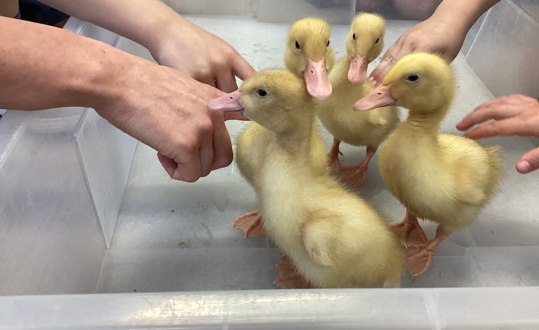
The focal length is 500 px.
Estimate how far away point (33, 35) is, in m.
0.29
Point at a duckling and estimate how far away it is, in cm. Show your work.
Location: (429, 156)
Endpoints: (411, 54), (428, 267)
Apparent size = sqrt((428 - 411)**2 + (267 - 54)**2) = 214 px
Actual size ~ 16.5 cm
Distance = focal length * actual size / apparent size = 500 * 16.5 / 214 = 38.6 cm
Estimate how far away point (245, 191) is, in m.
0.51
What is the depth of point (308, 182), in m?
0.35
